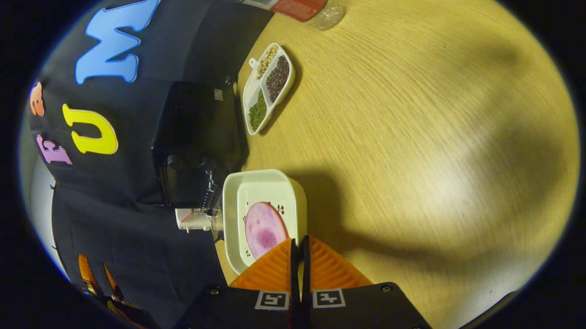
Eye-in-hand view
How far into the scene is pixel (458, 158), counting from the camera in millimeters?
roughly 82 mm
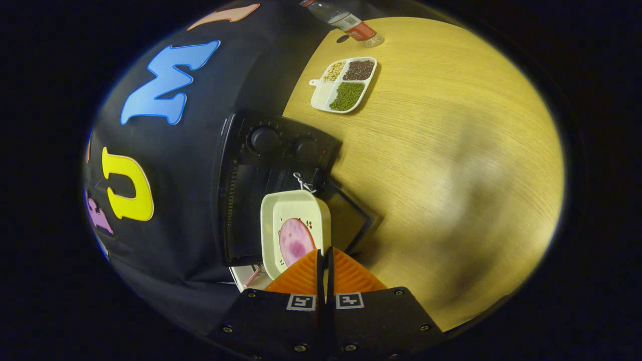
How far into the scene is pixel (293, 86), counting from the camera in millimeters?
roughly 448 mm
